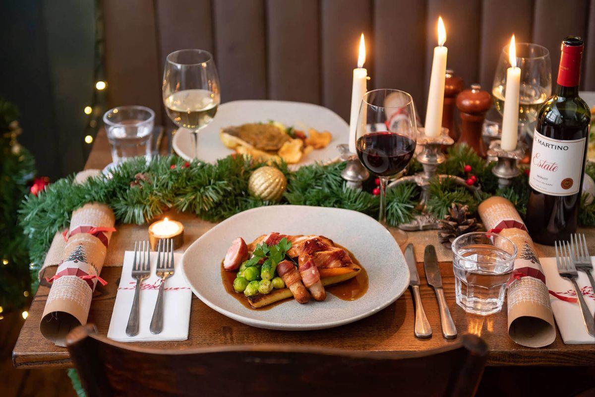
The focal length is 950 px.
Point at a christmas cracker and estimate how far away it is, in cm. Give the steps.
Location: (77, 271)
Endpoints: (53, 342), (100, 204)
Apparent size = sqrt((100 - 53)**2 + (342 - 204)**2) = 146 px
Physical size ~ 19.5 cm
Depth = focal length * physical size / apparent size = 950 * 19.5 / 146 = 126.9 cm
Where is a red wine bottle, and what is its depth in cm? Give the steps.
Location: (559, 154)
Endpoints: (548, 244), (573, 37)
Apparent size = sqrt((573 - 548)**2 + (244 - 37)**2) = 209 px
Physical size ~ 28.3 cm
Depth = focal length * physical size / apparent size = 950 * 28.3 / 209 = 128.6 cm
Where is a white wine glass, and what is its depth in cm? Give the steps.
Location: (190, 90)
Endpoints: (188, 49), (195, 158)
Apparent size = sqrt((195 - 188)**2 + (158 - 49)**2) = 109 px
Physical size ~ 18.0 cm
Depth = focal length * physical size / apparent size = 950 * 18.0 / 109 = 156.9 cm
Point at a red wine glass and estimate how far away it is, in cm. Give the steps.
Location: (386, 139)
Endpoints: (385, 89), (399, 243)
Apparent size = sqrt((399 - 385)**2 + (243 - 89)**2) = 155 px
Physical size ~ 21.5 cm
Depth = focal length * physical size / apparent size = 950 * 21.5 / 155 = 131.8 cm
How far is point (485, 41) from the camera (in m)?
2.064
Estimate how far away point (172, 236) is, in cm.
137.8
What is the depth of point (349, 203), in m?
1.459
